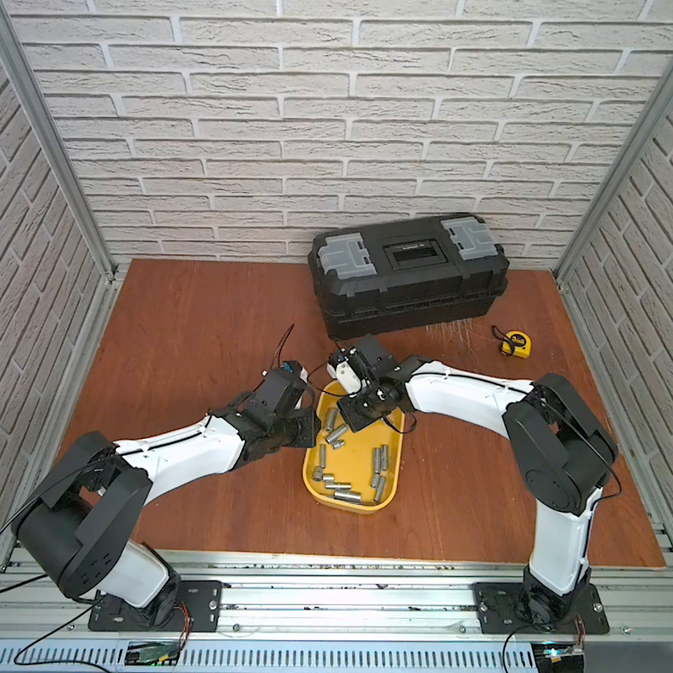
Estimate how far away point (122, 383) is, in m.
1.018
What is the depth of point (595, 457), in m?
0.519
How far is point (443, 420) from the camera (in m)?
0.967
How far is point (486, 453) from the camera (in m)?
0.923
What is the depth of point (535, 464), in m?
0.515
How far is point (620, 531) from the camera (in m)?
0.839
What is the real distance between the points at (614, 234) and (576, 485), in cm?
78.9
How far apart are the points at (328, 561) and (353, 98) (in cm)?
85.6
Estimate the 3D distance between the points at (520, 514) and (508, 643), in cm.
21.5
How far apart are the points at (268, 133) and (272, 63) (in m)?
0.141
